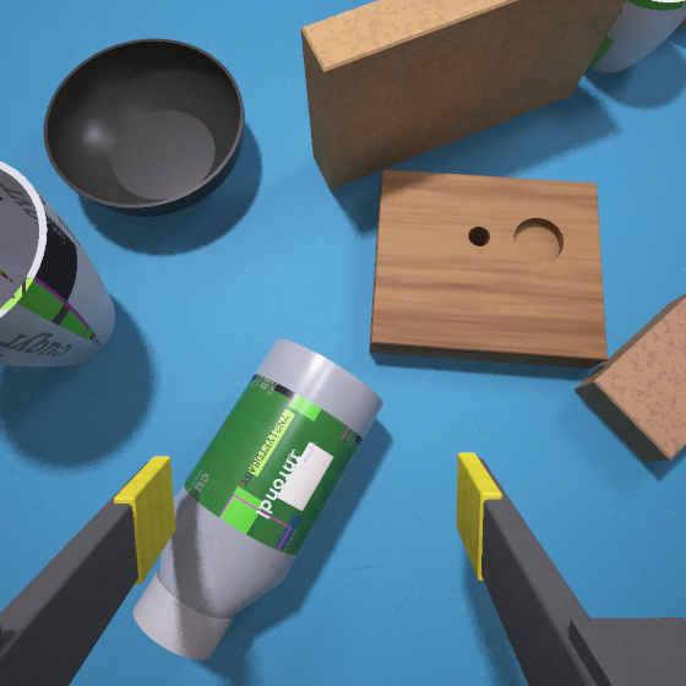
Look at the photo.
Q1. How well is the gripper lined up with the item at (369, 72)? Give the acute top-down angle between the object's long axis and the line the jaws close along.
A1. Roughly 23°

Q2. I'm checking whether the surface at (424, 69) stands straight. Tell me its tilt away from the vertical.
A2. Roughly 0°

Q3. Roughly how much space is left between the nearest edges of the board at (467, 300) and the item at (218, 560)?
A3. Roughly 0.8in

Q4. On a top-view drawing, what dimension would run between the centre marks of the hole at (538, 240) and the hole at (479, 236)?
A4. Roughly 1.0in

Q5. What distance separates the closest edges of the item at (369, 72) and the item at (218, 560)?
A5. Roughly 3.2in

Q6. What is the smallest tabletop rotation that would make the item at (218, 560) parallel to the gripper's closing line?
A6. Roughly 59°

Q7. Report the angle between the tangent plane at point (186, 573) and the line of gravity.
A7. Roughly 61°

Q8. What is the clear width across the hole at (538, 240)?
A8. Roughly 0.8in

